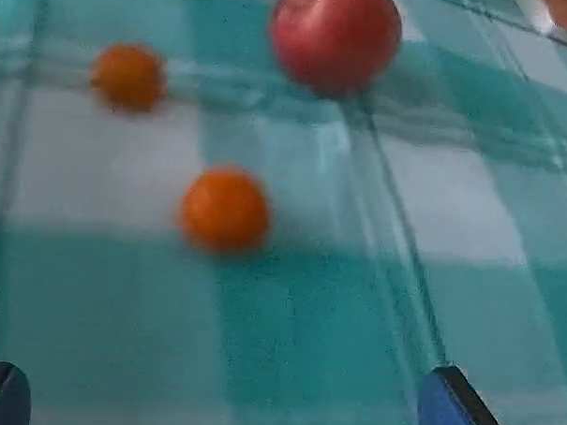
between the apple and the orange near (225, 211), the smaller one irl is the orange.
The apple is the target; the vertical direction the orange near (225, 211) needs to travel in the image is up.
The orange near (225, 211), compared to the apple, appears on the left side in the image.
